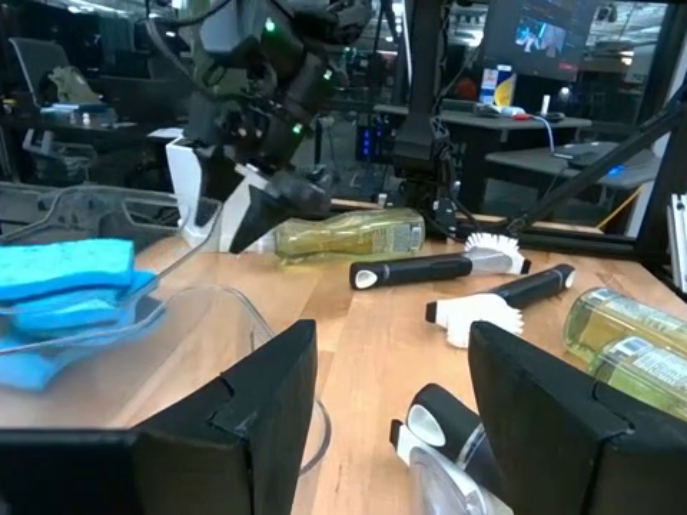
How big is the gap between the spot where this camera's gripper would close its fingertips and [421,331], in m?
0.378

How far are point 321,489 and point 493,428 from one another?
0.740ft

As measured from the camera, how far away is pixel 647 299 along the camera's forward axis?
2.046 ft

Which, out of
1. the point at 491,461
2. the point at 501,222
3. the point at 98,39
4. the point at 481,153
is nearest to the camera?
the point at 491,461

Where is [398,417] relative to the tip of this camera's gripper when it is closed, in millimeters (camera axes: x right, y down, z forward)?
(30, 101, 241)

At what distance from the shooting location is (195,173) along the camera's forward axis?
1.891 feet

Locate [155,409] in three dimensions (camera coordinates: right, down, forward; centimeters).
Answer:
(-13.8, 11.2, 34.2)

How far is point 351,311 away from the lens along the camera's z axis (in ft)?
1.666

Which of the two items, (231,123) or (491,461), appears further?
(231,123)

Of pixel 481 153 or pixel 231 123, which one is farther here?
pixel 481 153

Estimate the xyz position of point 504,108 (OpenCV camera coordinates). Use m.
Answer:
(0.543, -0.504, 1.548)

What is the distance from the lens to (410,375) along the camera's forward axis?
401 millimetres

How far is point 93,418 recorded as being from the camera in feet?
1.074

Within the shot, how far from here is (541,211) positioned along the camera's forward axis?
2.495 ft

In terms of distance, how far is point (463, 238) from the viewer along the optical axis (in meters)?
0.751

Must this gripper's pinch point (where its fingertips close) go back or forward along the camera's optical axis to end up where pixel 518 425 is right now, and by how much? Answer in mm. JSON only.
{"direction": "back", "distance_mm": 30}

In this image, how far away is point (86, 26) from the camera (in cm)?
304.7

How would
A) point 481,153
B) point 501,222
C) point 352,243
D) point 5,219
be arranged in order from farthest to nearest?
point 5,219 → point 481,153 → point 501,222 → point 352,243

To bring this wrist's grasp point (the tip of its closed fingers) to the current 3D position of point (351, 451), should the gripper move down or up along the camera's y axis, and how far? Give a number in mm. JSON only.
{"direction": "down", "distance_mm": 112}

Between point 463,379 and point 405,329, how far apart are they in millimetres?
94

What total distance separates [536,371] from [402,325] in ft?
1.354

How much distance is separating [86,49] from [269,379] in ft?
12.187

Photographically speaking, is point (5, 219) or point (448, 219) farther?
point (5, 219)

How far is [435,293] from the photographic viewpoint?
564 mm

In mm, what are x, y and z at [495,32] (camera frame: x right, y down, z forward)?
(469, -692, 1410)

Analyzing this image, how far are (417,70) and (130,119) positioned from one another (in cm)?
202.9

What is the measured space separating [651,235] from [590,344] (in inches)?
16.50
